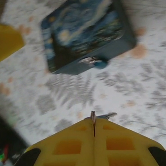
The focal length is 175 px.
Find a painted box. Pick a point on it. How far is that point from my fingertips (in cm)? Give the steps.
Where the fingertips would meet: pixel (93, 127), depth ≈ 9.4 cm
Painted box: pixel (82, 26), depth ≈ 31.7 cm
Ahead = object depth - fingertip depth = 31.7 - 9.4 = 22.3 cm
Right of the fingertips ≈ -1.8 cm
Down from the fingertips ≈ -9.9 cm
Total distance = √(ahead² + right² + down²) = √(22.3² + (-1.8)² + (-9.9)²) = 24.5 cm
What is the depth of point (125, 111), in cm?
32.5
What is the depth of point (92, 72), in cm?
37.9
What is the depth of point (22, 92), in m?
0.506
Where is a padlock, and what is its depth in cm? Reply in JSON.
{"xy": [99, 63], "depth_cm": 34.3}
